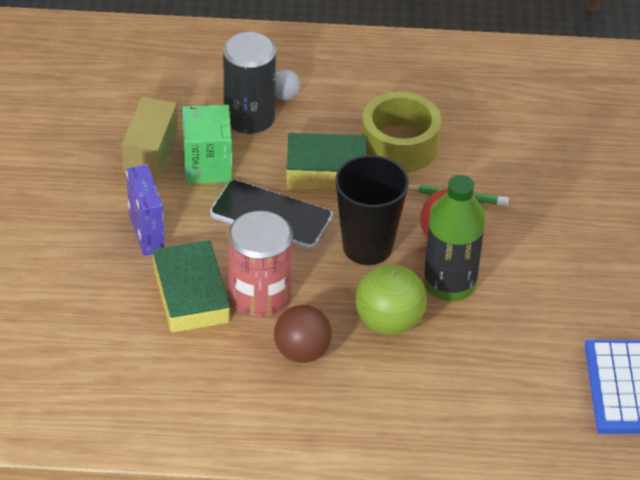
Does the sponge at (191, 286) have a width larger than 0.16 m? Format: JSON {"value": false}
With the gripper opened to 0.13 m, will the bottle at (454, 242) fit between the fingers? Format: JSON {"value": true}
